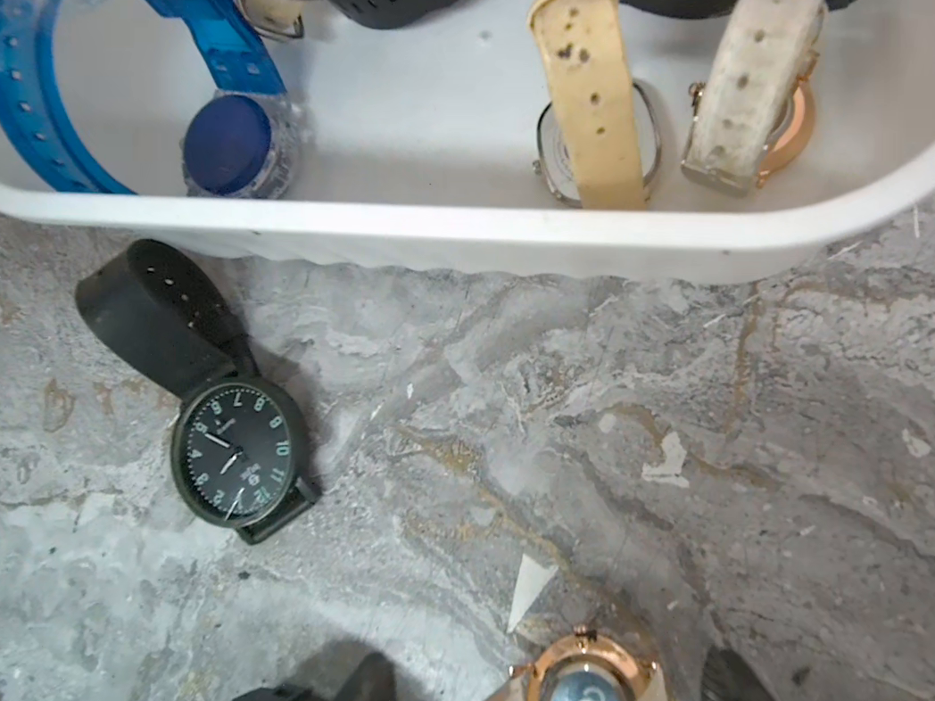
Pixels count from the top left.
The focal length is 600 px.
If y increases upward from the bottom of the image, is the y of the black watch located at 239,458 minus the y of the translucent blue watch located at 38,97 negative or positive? Negative.
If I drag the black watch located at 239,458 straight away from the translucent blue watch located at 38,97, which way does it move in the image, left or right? Right.
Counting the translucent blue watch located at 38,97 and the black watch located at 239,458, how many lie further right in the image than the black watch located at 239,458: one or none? None.
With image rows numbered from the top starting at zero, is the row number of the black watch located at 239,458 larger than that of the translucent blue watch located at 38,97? Yes.
